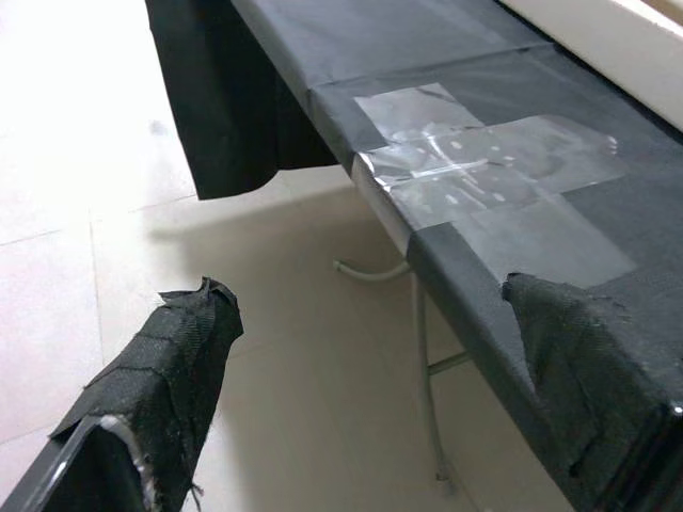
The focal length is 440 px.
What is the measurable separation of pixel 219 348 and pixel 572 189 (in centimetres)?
19.1

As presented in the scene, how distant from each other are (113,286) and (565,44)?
985mm

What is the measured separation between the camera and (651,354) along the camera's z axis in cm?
6.4

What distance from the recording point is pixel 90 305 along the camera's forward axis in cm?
94.2

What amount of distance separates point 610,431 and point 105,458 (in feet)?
0.247

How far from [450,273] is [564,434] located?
0.346 feet

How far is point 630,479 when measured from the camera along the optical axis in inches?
2.59

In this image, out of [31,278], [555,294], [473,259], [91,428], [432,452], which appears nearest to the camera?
[91,428]

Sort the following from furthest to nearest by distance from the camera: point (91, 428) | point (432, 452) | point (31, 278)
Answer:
point (31, 278), point (432, 452), point (91, 428)

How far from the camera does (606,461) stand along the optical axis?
6.9cm

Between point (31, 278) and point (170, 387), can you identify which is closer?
point (170, 387)

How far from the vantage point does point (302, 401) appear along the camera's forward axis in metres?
0.825

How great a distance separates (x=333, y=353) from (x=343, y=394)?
8.7 centimetres

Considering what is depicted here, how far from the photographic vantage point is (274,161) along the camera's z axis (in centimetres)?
83.1

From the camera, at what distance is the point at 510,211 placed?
20.5cm

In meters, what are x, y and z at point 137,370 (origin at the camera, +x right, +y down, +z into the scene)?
(-0.032, 0.018, 0.067)

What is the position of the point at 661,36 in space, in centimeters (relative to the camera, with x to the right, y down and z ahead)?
(18.2, -12.8, 25.5)

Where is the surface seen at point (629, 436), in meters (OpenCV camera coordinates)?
(0.041, 0.026, 0.064)

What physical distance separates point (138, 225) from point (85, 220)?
137 millimetres

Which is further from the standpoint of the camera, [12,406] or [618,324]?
[12,406]

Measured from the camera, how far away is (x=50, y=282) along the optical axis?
0.978m

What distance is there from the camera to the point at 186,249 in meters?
1.063
